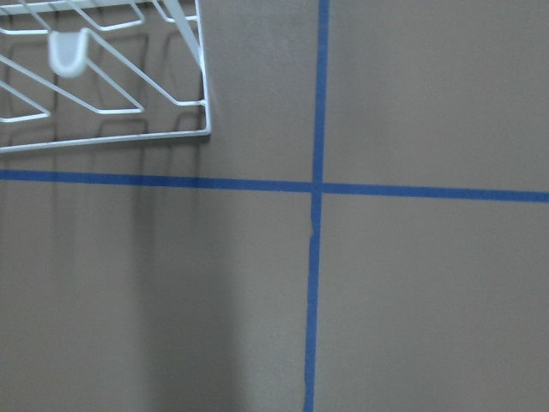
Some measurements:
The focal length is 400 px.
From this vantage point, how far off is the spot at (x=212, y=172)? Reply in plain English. The range from the camera to the spot at (x=212, y=172) is 36.9 centimeters.
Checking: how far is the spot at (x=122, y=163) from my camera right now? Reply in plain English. The spot at (x=122, y=163) is at a depth of 36.9 centimeters.
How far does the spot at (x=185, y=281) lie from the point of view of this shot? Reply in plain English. The camera is separated from the spot at (x=185, y=281) by 36.9 centimeters.
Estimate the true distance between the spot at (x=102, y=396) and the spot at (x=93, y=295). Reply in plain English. The real-world distance between the spot at (x=102, y=396) and the spot at (x=93, y=295) is approximately 9.5 centimeters.
